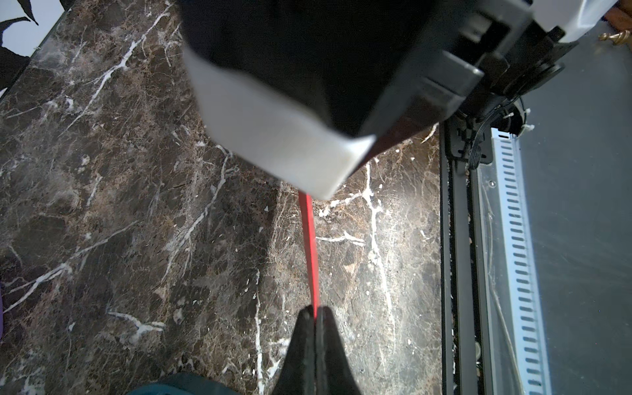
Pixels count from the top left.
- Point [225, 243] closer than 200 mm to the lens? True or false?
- False
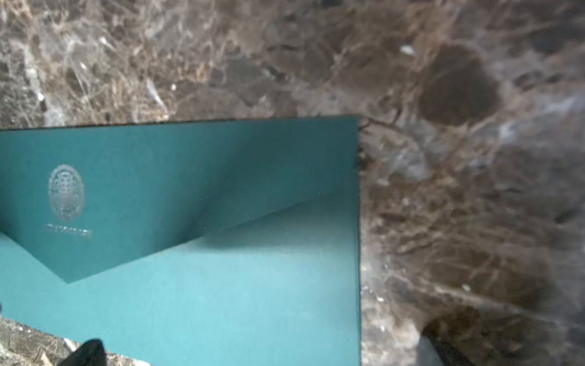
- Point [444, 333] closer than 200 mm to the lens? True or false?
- True
